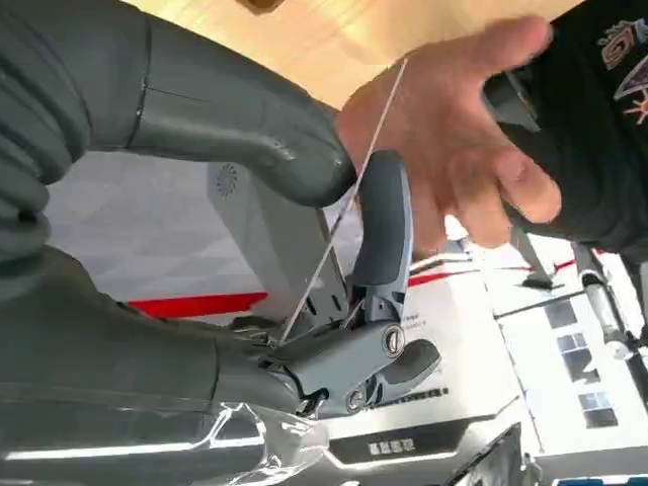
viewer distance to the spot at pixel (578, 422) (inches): 192.2
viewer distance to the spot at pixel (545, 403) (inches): 201.6
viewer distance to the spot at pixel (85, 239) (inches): 102.7
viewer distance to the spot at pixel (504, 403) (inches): 195.1
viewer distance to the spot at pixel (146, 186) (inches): 90.0
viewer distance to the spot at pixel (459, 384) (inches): 201.2
